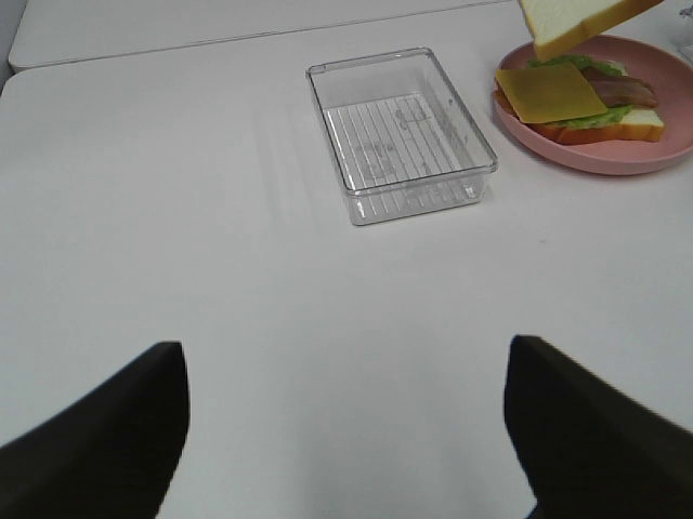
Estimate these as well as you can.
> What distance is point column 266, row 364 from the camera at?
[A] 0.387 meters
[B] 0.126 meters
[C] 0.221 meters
[A]
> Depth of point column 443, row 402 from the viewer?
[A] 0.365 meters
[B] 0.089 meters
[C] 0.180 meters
[A]
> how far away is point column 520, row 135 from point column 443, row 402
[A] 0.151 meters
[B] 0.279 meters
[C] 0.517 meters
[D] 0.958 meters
[B]
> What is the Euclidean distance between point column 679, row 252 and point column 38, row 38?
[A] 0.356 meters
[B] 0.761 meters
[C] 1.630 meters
[B]
